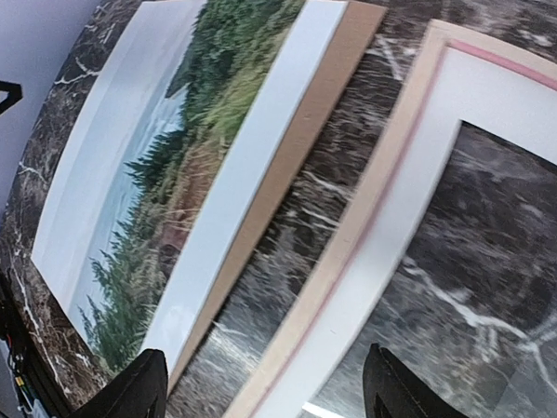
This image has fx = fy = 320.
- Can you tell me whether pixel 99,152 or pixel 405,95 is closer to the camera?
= pixel 405,95
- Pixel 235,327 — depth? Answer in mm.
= 216
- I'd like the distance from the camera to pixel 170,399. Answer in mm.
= 226
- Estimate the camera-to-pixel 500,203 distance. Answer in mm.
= 160
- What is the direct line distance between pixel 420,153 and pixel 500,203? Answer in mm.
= 59
